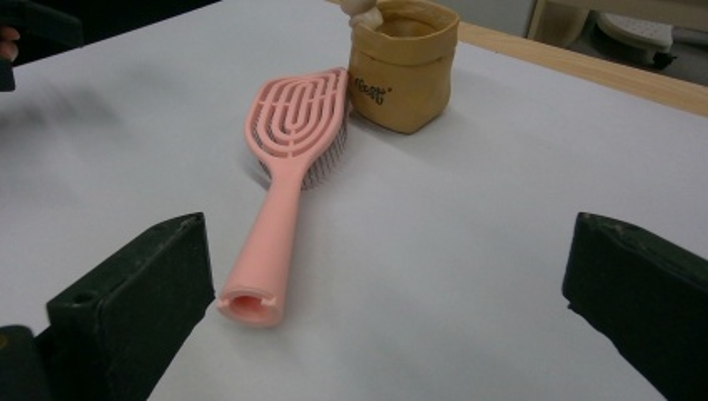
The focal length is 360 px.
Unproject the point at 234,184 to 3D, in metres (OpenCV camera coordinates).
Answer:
(-0.085, -0.012, 0.262)

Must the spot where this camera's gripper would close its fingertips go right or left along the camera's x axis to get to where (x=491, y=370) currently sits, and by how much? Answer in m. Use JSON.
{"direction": "right", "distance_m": 0.055}

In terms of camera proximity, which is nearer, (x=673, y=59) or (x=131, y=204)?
(x=131, y=204)

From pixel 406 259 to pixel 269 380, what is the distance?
95 millimetres

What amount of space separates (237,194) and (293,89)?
99 millimetres

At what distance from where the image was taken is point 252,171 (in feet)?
0.886

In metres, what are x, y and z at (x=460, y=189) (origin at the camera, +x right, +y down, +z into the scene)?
(0.073, -0.008, 0.245)

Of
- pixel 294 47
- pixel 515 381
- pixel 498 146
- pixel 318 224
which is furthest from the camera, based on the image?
pixel 294 47

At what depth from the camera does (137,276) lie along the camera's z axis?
0.063 metres

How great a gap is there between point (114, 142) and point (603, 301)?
0.350 m

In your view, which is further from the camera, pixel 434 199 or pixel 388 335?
pixel 434 199

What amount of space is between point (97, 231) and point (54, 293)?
4.5cm

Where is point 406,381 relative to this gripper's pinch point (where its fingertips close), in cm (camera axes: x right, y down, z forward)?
(1.6, 7.4, 5.2)

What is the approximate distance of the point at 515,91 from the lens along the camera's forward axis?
0.325 meters

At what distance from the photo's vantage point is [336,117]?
0.240 meters

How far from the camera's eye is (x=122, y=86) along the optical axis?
14.71 inches

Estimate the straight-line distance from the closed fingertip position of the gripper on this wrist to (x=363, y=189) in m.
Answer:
0.139

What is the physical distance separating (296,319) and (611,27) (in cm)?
192.2

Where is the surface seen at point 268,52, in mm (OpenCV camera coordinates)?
(-96, -169, 409)

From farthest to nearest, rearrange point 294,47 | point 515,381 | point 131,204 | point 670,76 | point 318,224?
point 670,76 → point 294,47 → point 131,204 → point 318,224 → point 515,381

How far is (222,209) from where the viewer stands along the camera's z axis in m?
0.245

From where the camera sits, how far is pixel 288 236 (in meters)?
0.193

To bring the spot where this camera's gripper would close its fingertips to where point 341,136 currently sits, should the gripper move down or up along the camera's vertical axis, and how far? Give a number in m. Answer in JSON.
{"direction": "up", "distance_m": 0.056}

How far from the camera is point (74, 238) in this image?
9.25 inches

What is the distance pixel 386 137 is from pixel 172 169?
0.168 m

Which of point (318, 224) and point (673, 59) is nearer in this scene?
point (318, 224)

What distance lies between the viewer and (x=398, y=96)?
263 millimetres
